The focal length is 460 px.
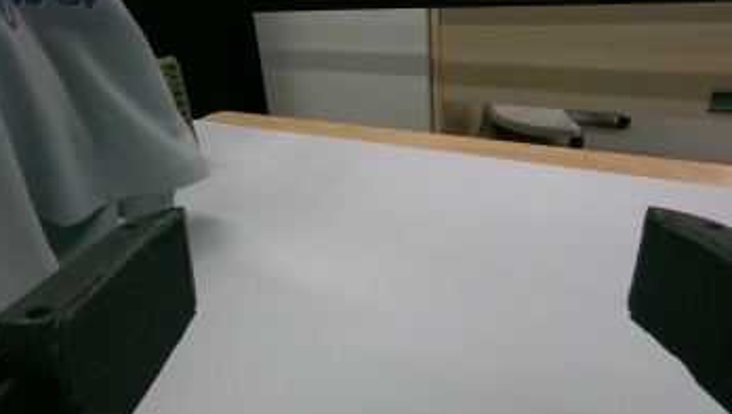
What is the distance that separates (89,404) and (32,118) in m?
0.288

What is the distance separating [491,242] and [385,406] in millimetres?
161

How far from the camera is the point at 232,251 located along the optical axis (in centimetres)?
36.8

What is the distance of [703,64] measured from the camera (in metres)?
1.178

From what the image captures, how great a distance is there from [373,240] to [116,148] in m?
0.200

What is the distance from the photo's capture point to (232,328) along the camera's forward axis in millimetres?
292

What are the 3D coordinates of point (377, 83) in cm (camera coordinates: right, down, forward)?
(4.4, -46.4, 169.4)

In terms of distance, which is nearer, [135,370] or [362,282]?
[135,370]

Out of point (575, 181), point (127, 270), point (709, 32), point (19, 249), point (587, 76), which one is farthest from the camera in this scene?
point (587, 76)

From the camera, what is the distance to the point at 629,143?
71.39 inches

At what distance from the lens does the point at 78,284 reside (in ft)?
0.213

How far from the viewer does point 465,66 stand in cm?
152.8

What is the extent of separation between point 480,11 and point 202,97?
1005mm

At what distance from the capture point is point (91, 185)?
320 millimetres

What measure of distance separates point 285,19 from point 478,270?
1.678 meters

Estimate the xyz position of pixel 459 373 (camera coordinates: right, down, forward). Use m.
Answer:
(0.050, 0.089, 0.247)

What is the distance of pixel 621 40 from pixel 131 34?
1.334 metres

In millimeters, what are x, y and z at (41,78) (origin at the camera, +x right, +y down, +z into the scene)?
(-206, -82, 287)

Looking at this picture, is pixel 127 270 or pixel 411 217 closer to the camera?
pixel 127 270

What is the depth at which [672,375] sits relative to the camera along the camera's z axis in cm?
23.4

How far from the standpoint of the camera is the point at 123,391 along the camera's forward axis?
0.070 metres

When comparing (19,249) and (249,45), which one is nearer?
(19,249)

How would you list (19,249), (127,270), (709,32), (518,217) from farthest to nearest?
(709,32) > (518,217) > (19,249) > (127,270)
